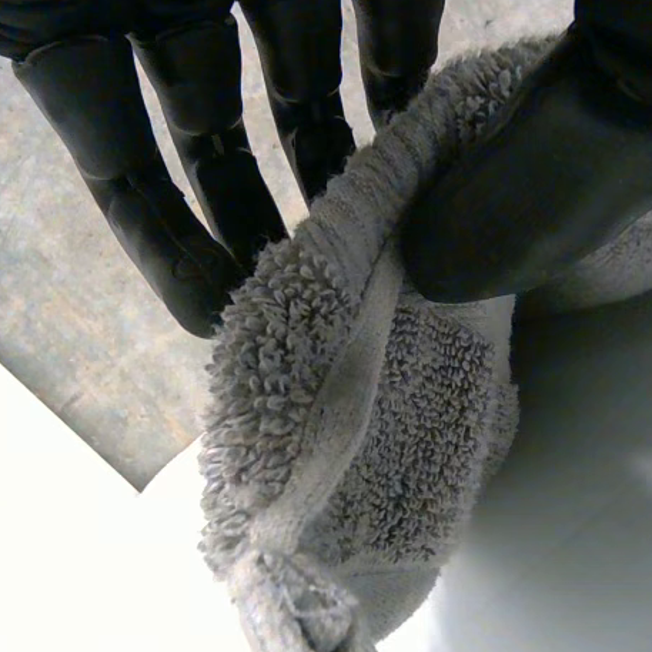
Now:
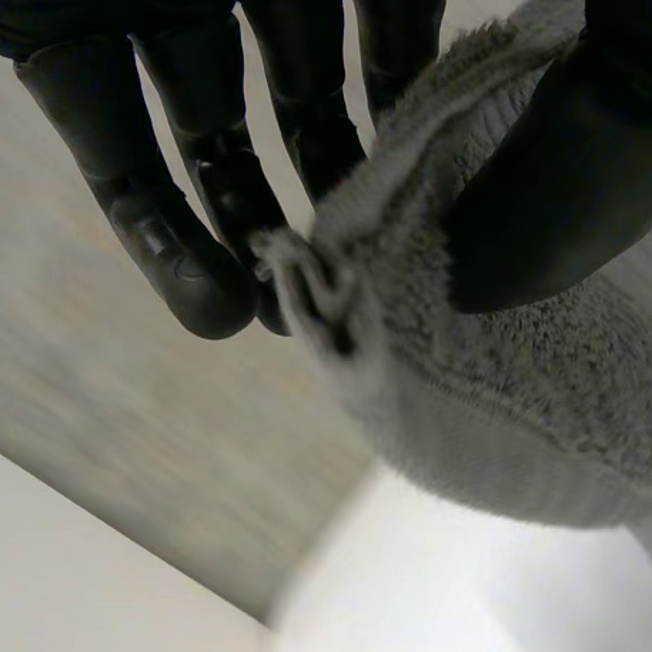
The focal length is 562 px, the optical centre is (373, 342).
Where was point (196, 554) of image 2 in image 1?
[82, 409]
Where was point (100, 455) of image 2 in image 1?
[1, 290]
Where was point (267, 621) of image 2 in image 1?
[141, 488]
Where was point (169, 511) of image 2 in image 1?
[62, 362]
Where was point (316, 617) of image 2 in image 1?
[179, 488]
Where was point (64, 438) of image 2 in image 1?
out of view
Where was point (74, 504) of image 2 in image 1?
out of view
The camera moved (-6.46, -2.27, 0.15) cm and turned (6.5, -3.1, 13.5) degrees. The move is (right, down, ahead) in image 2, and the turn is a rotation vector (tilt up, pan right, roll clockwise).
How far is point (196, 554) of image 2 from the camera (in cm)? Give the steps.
Match in image 1: (82, 409)
Lens distortion: small
Corrected for the turn = (82, 409) rotated by (-6.5, 3.1, -13.5) degrees = (143, 535)
Disparity in x = 143 - 196 = -53 px
Pixels from centre = 143 - 373 = -230 px
Depth = (focal length * move right - pixels from centre * move ahead) / disparity = (562 * (-6.46) - (-230) * 0.15) / (-53) = (-3630.52 - (-34.5)) / (-53) = -3596.02 / (-53) = 67.8 cm
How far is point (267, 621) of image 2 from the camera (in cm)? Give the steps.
Match in image 1: (141, 488)
Lens distortion: small
Corrected for the turn = (141, 488) rotated by (-6.5, 3.1, -13.5) degrees = (215, 603)
Disparity in x = 215 - 267 = -52 px
Pixels from centre = 215 - 373 = -158 px
Depth = (focal length * move right - pixels from centre * move ahead) / disparity = (562 * (-6.46) - (-158) * 0.15) / (-52) = (-3630.52 - (-23.7)) / (-52) = -3606.82 / (-52) = 69.4 cm
